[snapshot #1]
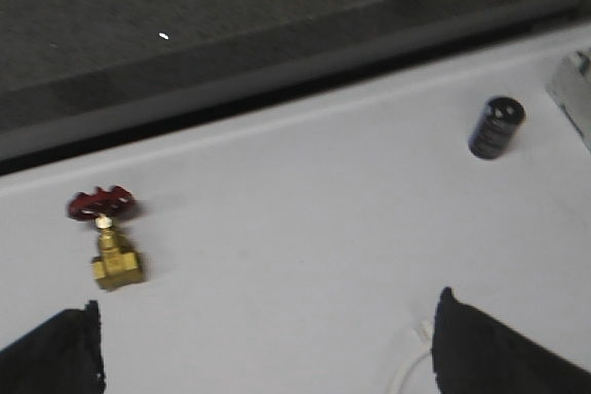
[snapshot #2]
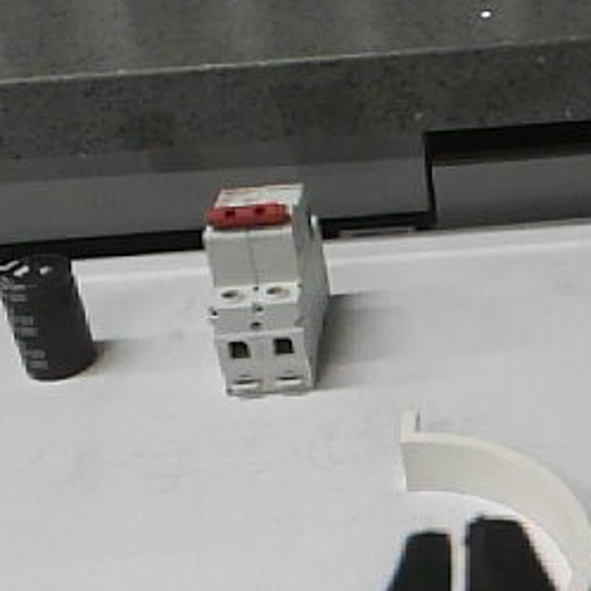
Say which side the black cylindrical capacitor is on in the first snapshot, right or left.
right
